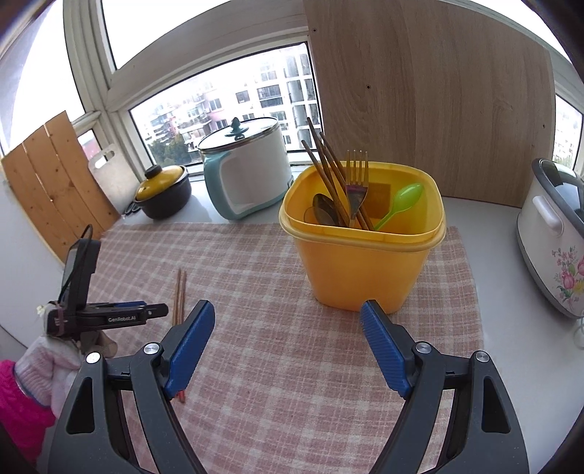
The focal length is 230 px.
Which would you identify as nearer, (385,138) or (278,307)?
(278,307)

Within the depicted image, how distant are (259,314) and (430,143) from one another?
1.336 feet

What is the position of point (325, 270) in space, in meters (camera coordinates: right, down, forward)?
(0.035, 0.026, 0.204)

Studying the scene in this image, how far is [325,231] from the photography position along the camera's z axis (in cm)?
16.3

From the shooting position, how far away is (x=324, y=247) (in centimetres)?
17.6

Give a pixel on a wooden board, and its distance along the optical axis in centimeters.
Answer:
[431,95], 26.7 centimeters

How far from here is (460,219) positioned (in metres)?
0.320

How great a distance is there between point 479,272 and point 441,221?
20.2 centimetres

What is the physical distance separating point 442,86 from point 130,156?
2.989 ft

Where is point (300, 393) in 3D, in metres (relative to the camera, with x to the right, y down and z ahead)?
(0.013, 0.160, 0.199)

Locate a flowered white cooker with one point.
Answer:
[550,240]

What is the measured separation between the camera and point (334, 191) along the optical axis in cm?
23.3

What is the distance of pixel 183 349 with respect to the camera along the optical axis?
0.075 metres

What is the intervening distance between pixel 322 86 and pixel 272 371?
44.2 cm

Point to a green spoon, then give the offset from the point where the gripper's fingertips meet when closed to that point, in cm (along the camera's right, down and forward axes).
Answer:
[401, 202], offset (11.7, -7.7, 8.0)

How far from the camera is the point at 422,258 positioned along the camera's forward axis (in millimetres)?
158

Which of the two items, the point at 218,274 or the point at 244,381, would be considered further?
the point at 218,274

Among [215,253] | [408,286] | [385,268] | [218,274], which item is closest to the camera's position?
[385,268]

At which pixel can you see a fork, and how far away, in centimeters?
[357,182], 22.1 centimeters

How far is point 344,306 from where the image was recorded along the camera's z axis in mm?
251

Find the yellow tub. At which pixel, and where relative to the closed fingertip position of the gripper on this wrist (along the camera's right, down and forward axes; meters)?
(361, 251), offset (0.054, -0.030, 0.033)

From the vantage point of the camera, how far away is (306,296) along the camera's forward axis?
0.285m
